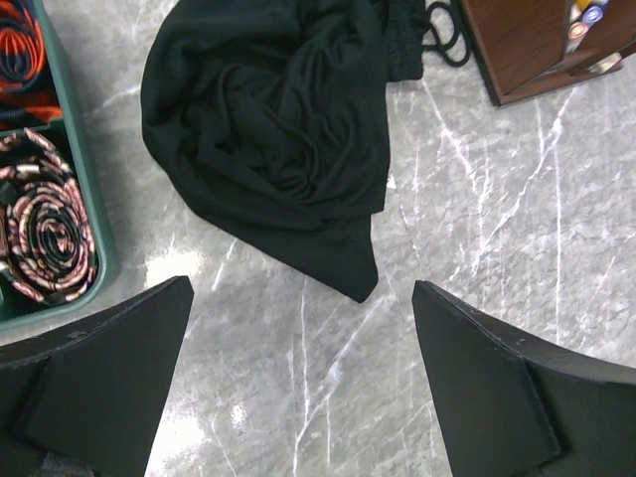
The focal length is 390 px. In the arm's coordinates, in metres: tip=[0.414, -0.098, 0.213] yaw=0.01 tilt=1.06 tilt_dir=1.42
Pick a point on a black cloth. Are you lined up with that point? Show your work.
Black cloth: at (263, 104)
Where the gripper would land, going straight down: (247, 295)
Offset right in the picture ≈ 0.001 m
Offset up in the picture ≈ 0.149 m
Picture right, in the arm's axes = (cos(yaw), sin(yaw)) = (cos(0.01), sin(0.01)) = (1.000, 0.010)
Picture up, in the arm's axes = (-sin(yaw), cos(yaw)) = (-0.010, 1.000)
Move = offset right × picture right + offset up × picture up = 0.001 × (1.000, 0.010) + 0.149 × (-0.010, 1.000) = (0.000, 0.149) m
New position = tip + move = (0.414, -0.098) + (0.000, 0.149) = (0.414, 0.051) m
Length of the move = √(0.000² + 0.149²) = 0.149 m
Lined up (within 0.02 m)? 0.149 ≥ 0.02, so no
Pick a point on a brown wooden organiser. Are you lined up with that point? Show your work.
Brown wooden organiser: at (520, 35)
Where the gripper would land, going straight down: (247, 295)
Offset right in the picture ≈ 0.243 m
Offset up in the picture ≈ 0.252 m
Picture right, in the arm's axes = (cos(yaw), sin(yaw)) = (cos(0.01), sin(0.01)) = (1.000, 0.010)
Picture up, in the arm's axes = (-sin(yaw), cos(yaw)) = (-0.010, 1.000)
Move = offset right × picture right + offset up × picture up = 0.243 × (1.000, 0.010) + 0.252 × (-0.010, 1.000) = (0.240, 0.254) m
New position = tip + move = (0.414, -0.098) + (0.240, 0.254) = (0.654, 0.156) m
Length of the move = √(0.240² + 0.254²) = 0.349 m
Lined up (within 0.02 m)? 0.349 ≥ 0.02, so no
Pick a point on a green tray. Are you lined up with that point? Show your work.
Green tray: at (18, 312)
Where the gripper would land, going straight down: (247, 295)
Offset right in the picture ≈ -0.143 m
Offset up in the picture ≈ -0.015 m
Picture right, in the arm's axes = (cos(yaw), sin(yaw)) = (cos(0.01), sin(0.01)) = (1.000, 0.010)
Picture up, in the arm's axes = (-sin(yaw), cos(yaw)) = (-0.010, 1.000)
Move = offset right × picture right + offset up × picture up = -0.143 × (1.000, 0.010) + (-0.015) × (-0.010, 1.000) = (-0.143, -0.016) m
New position = tip + move = (0.414, -0.098) + (-0.143, -0.016) = (0.271, -0.114) m
Length of the move = √((-0.143)² + (-0.016)²) = 0.144 m
Lined up (within 0.02 m)? 0.144 ≥ 0.02, so no
